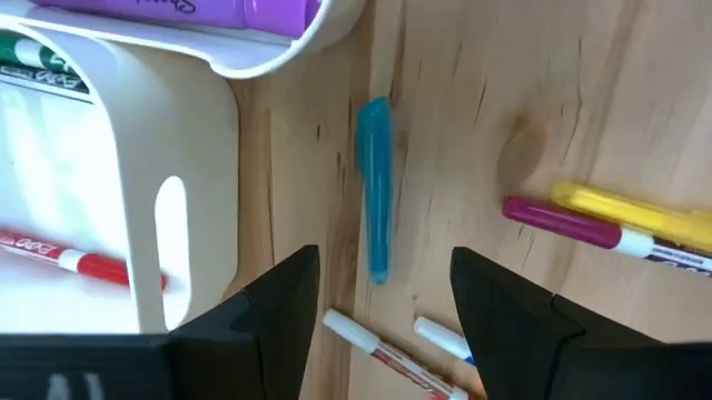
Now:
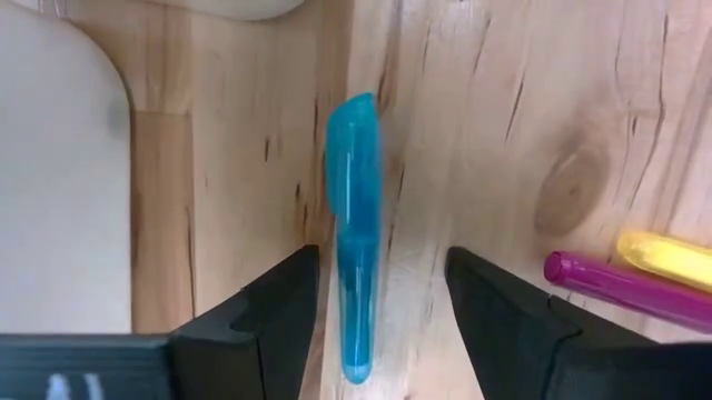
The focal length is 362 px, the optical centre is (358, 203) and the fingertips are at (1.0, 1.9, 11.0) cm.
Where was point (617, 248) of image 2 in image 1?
[555, 193]
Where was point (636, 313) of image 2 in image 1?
[569, 239]
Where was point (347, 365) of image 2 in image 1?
[373, 270]
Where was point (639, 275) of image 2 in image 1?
[570, 213]
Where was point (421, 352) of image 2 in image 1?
[423, 261]
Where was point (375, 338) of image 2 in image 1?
[391, 254]
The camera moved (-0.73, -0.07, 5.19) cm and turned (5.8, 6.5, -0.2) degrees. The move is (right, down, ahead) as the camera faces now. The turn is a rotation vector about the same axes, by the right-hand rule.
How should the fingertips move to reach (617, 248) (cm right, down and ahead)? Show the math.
In image 1: (555, 193)
Lens distortion: small
Corrected for the turn = (555, 193) rotated by (-5.8, -6.5, 0.2) degrees = (505, 230)
Disparity in x = 505 - 617 = -112 px
Pixels from centre = 505 - 358 = 147 px
Depth = (focal length · move right - pixels from centre · move ahead) / disparity = (362 · (-0.73) - 147 · 5.19) / (-112) = (-264.26 - 762.93) / (-112) = -1027.19 / (-112) = 9.2 cm
Right of the camera = (x - centre x) · depth / focal length = (617 - 358) · 9.2 / 362 = 6.6 cm
Down from the camera = (y - centre y) · depth / focal length = (248 - 203) · 9.2 / 362 = 1.1 cm
From the fingertips = (right, down, depth) - fingertips = (6.6, 1.1, 9.2) - (1.0, 1.9, 11.0) = (5.6, -0.8, -1.8) cm
Is that point where the fingertips would close? no
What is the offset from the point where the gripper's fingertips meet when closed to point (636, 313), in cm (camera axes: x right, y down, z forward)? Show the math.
In image 1: (569, 239)
Lens distortion: small
Corrected for the turn = (569, 239) rotated by (-5.8, -6.5, 0.2) degrees = (520, 274)
Disparity in x = 520 - 636 = -116 px
Pixels from centre = 520 - 358 = 162 px
Depth = (focal length · move right - pixels from centre · move ahead) / disparity = (362 · (-0.73) - 162 · 5.19) / (-116) = (-264.26 - 840.78) / (-116) = -1105.04 / (-116) = 9.5 cm
Right of the camera = (x - centre x) · depth / focal length = (636 - 358) · 9.5 / 362 = 7.3 cm
Down from the camera = (y - centre y) · depth / focal length = (313 - 203) · 9.5 / 362 = 2.9 cm
From the fingertips = (right, down, depth) - fingertips = (7.3, 2.9, 9.5) - (1.0, 1.9, 11.0) = (6.3, 1.0, -1.5) cm
Is that point where the fingertips would close? no
